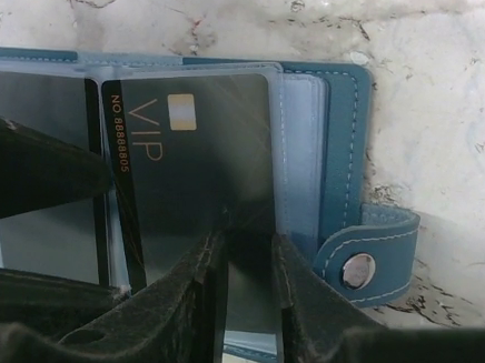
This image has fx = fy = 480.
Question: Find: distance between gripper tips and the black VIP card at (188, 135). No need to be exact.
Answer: Approx. 4cm

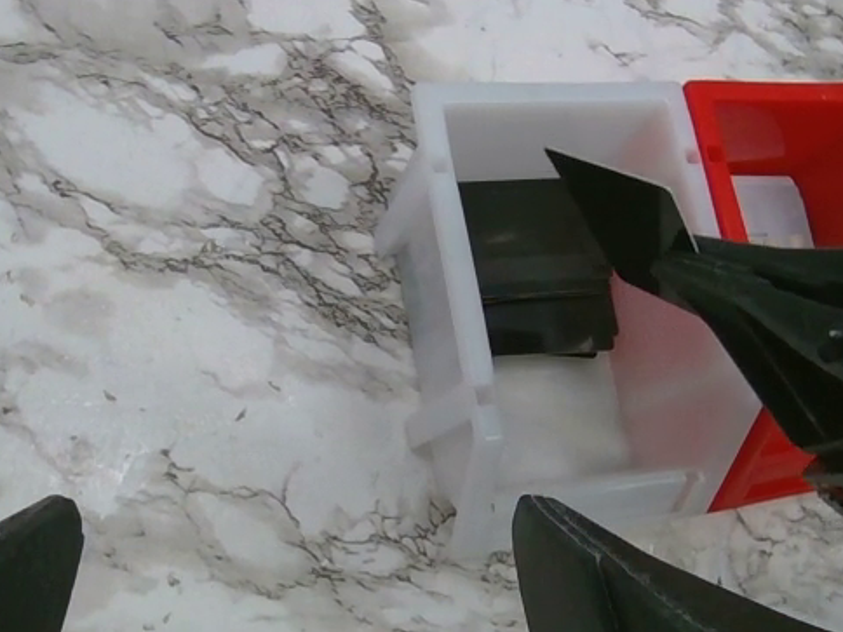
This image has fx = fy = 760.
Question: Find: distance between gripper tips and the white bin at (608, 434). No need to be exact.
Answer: Approx. 25cm

